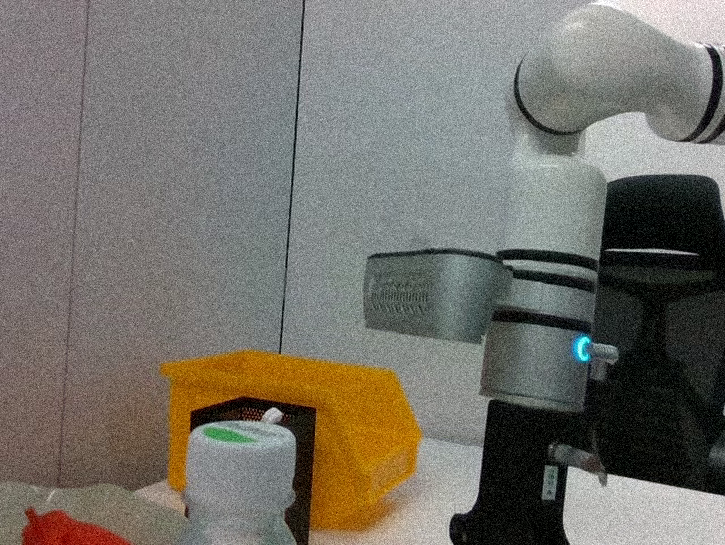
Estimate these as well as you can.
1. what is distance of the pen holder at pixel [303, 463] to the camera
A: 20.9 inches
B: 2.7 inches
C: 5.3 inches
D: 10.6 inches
A
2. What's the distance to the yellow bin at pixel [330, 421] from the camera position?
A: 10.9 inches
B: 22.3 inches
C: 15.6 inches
B
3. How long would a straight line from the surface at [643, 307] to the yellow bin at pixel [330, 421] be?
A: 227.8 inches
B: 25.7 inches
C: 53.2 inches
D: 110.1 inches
C
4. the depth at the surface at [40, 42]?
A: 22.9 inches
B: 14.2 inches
A
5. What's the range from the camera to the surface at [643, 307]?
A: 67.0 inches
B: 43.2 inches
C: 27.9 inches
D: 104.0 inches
A
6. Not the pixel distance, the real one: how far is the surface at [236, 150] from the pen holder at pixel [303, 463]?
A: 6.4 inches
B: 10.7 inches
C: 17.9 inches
C
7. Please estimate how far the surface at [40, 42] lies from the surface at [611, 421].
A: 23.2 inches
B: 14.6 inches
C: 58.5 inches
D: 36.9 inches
C
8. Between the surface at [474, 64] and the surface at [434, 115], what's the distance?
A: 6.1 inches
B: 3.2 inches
B
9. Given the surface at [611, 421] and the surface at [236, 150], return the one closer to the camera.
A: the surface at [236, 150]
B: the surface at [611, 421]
A
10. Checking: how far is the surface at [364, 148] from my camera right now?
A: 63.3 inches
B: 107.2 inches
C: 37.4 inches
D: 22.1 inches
C
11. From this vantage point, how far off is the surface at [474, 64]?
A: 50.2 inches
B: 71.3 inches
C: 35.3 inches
C
